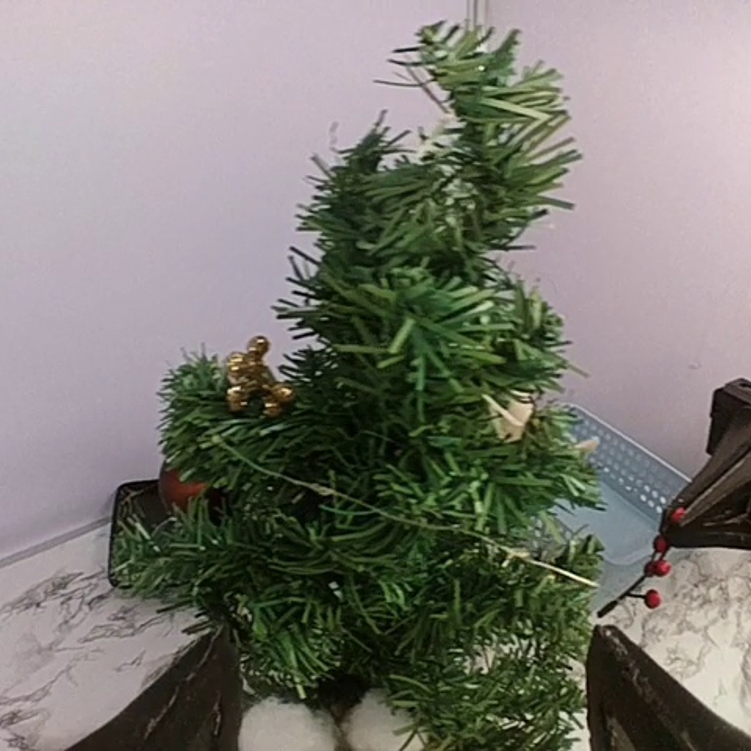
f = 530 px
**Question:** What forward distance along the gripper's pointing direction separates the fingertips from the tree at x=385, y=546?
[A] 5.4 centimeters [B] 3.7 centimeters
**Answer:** [A] 5.4 centimeters

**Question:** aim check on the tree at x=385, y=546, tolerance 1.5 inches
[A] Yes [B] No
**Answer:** [A] Yes

